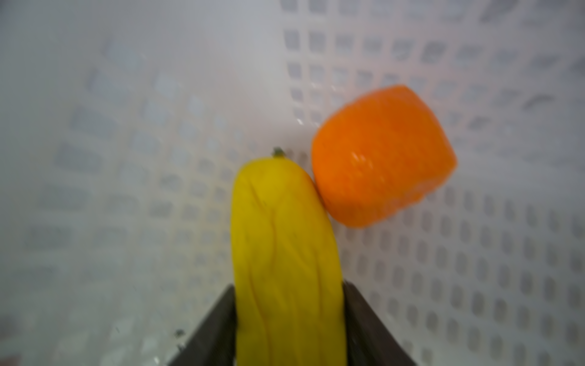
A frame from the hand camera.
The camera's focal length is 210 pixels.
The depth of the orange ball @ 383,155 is 7.1 cm.
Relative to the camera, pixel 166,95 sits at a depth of 7.2 cm.
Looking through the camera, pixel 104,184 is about 6.3 cm away.
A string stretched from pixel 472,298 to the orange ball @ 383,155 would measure 9.6 cm.
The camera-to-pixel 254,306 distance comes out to 7.1 cm.
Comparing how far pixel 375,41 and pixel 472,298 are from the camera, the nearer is pixel 375,41.
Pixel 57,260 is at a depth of 5.6 cm.
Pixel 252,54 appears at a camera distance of 8.6 cm.
